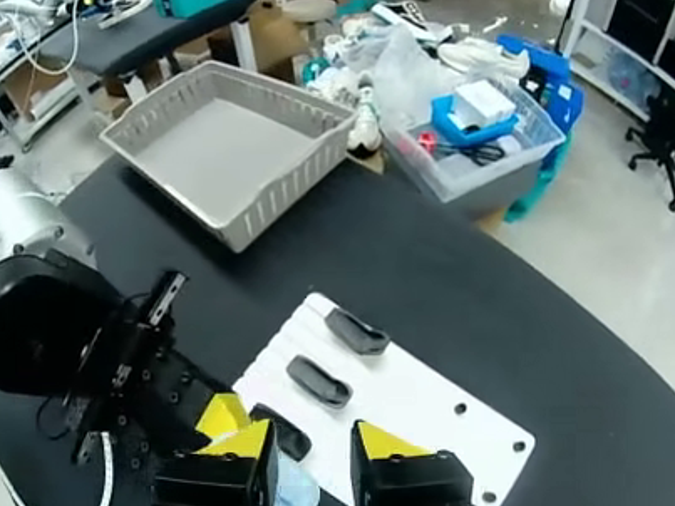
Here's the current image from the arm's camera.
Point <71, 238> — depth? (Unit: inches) 7.8 in
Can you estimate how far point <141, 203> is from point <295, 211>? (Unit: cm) 24.6 cm
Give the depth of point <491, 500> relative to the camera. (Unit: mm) 259 mm
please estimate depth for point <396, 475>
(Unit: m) 0.080 m
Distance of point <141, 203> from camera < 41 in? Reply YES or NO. YES
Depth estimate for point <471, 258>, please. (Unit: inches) 16.4 in
